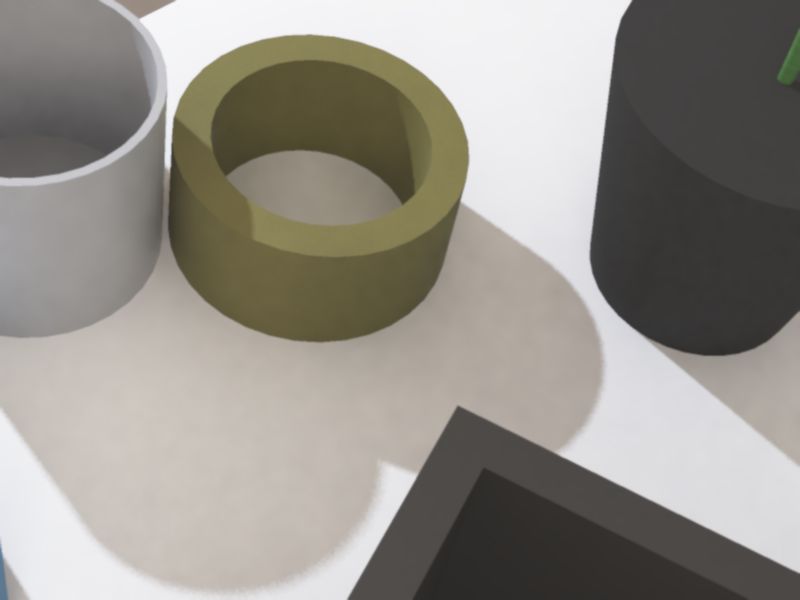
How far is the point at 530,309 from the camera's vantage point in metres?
0.556

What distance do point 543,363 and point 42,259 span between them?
176mm

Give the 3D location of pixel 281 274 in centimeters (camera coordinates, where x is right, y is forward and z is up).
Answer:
(-3.9, 50.4, 0.8)

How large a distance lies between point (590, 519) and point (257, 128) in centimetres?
25.0

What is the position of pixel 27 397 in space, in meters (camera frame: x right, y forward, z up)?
(-0.122, 0.504, -0.032)

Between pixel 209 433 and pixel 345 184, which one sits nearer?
pixel 209 433

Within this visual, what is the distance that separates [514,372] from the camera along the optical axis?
538 millimetres

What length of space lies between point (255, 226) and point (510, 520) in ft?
0.519

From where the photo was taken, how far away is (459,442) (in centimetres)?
37.5

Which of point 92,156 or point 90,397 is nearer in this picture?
point 90,397

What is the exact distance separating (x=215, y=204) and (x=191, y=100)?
1.84 inches

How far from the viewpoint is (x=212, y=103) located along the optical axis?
528 mm

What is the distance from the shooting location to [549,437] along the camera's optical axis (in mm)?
524

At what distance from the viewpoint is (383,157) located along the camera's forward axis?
0.574 metres

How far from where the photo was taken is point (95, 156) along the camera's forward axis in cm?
56.4

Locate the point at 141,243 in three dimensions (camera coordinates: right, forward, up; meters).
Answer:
(-0.086, 0.515, 0.019)

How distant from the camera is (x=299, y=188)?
1.884ft

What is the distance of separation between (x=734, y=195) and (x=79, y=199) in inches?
7.84

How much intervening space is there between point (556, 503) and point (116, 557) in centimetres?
16.6

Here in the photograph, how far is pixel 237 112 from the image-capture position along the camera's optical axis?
0.549 meters

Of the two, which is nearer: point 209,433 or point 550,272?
point 209,433
